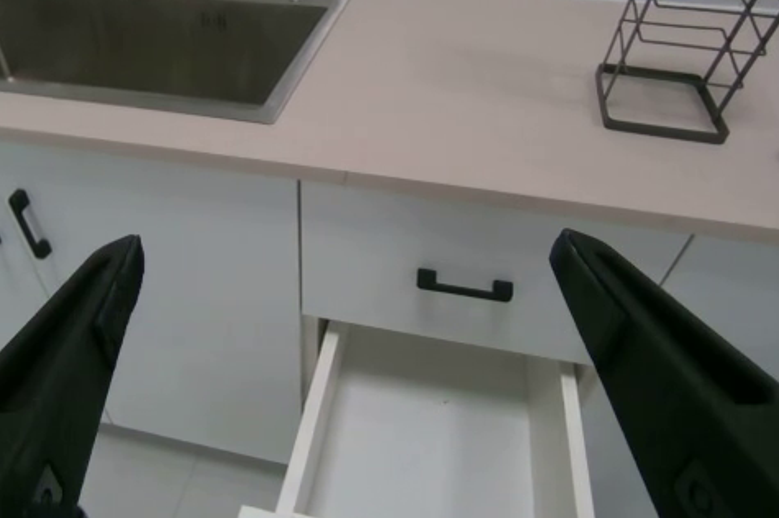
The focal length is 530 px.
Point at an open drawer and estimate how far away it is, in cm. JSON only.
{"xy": [446, 458], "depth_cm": 74.2}
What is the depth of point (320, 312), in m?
0.675
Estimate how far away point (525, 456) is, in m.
0.743
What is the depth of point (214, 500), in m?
1.027
